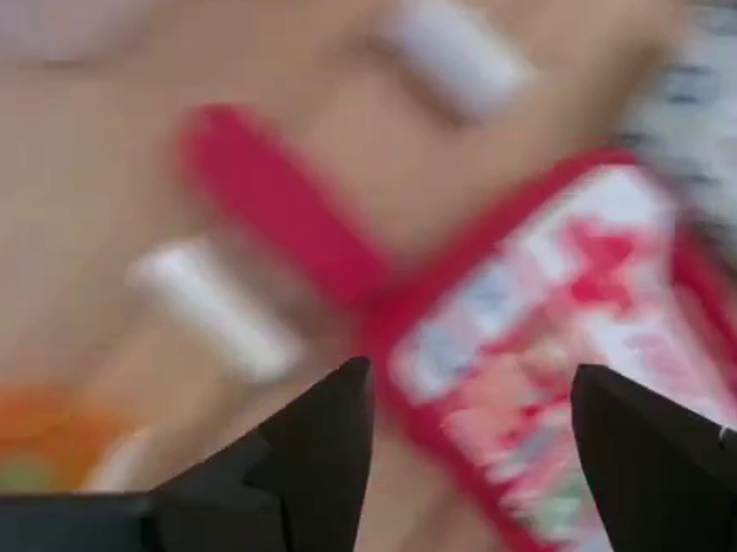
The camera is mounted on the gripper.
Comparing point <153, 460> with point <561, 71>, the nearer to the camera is point <153, 460>.
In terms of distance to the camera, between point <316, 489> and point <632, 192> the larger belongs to point <632, 192>.
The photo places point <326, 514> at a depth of 2.9 inches.
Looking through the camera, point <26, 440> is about 10.2 inches away.
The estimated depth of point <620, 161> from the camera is 10.5 inches.
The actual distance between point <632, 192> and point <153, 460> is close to 10.6 inches.
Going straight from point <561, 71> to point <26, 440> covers 13.9 inches.
